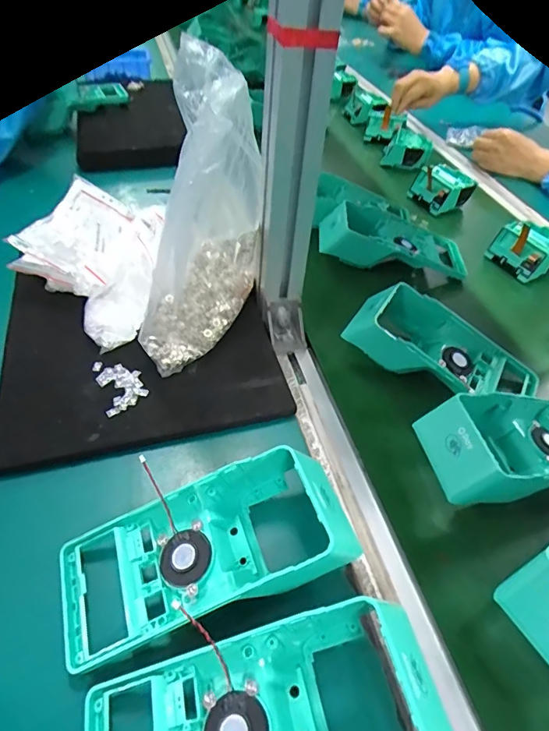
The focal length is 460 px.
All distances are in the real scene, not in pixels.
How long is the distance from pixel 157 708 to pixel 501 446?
0.33 metres

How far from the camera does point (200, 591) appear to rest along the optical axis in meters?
0.29

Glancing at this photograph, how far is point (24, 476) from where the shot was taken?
1.168ft

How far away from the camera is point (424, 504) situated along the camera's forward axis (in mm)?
370

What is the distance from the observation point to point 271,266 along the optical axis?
0.45 m

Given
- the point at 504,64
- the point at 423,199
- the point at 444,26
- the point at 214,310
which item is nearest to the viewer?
the point at 214,310

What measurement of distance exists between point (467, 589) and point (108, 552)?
0.26 m

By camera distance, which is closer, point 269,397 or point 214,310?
point 269,397

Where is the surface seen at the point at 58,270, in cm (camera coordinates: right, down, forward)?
(-22.8, -10.0, 48.2)

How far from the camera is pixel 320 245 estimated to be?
0.58 meters

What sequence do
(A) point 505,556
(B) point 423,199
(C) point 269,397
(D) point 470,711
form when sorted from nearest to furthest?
(D) point 470,711 → (A) point 505,556 → (C) point 269,397 → (B) point 423,199

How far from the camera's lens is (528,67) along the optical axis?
861mm

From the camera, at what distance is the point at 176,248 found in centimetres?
35.1

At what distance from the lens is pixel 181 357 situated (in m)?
0.42

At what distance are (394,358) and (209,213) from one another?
0.714ft

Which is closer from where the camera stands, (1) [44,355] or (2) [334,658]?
(2) [334,658]

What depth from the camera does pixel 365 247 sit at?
55.5 centimetres

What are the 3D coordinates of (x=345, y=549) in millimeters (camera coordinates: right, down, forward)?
(46, 117, 292)

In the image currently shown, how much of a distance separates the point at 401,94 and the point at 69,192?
2.212 ft

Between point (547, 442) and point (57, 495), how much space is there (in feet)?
1.33

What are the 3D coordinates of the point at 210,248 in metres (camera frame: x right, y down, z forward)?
(-0.070, -0.126, 0.496)

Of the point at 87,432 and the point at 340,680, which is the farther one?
the point at 87,432
